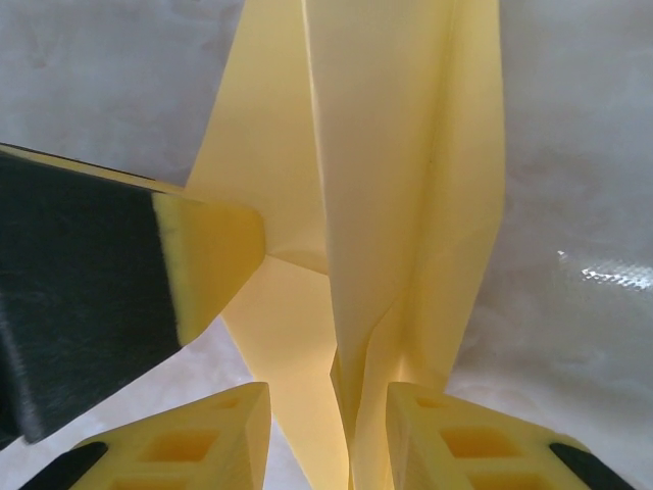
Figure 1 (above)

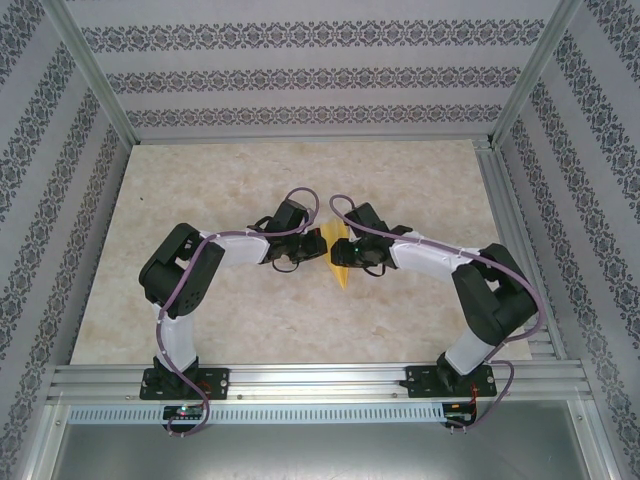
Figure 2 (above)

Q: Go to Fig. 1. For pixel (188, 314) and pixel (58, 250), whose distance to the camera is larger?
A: pixel (188, 314)
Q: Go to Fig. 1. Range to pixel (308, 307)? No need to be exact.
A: approximately 0.14 m
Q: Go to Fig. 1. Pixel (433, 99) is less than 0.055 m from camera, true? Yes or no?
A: no
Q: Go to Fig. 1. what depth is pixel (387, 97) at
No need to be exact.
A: approximately 0.12 m
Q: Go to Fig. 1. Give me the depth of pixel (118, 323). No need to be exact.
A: approximately 0.08 m
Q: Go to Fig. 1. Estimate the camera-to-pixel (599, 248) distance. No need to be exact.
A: approximately 0.10 m
